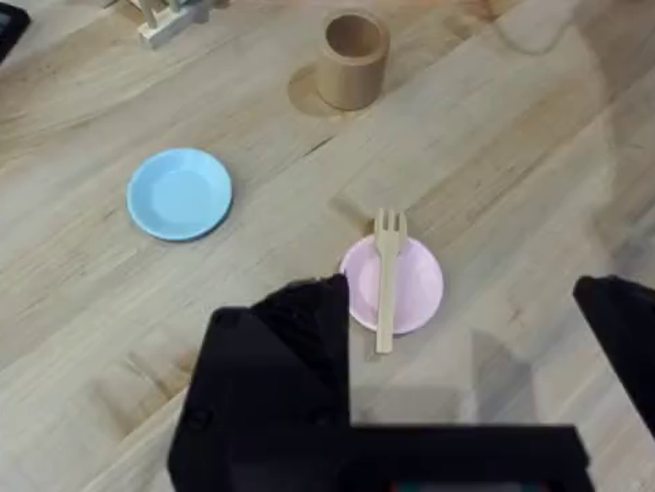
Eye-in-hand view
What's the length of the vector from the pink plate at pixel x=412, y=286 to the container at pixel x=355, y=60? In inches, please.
7.1 inches
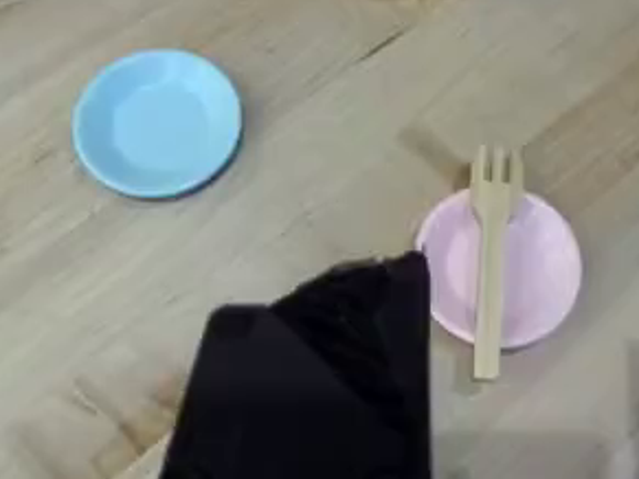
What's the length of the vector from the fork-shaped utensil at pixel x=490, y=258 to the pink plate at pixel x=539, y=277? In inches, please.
1.0 inches
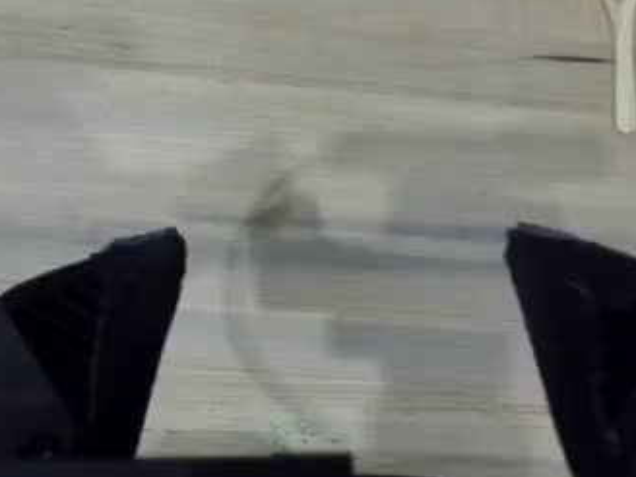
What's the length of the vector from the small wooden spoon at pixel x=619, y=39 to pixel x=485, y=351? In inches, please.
8.6 inches
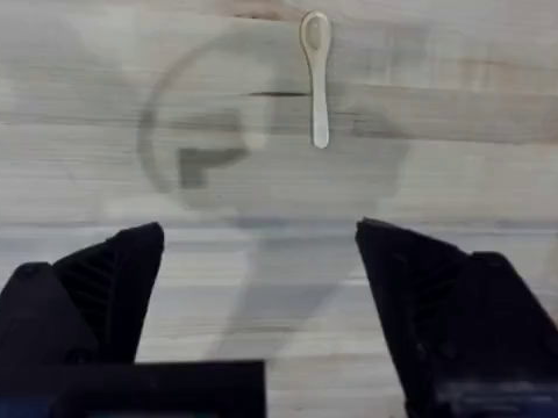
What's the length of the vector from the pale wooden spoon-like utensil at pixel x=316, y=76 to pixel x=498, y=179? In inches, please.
8.2 inches
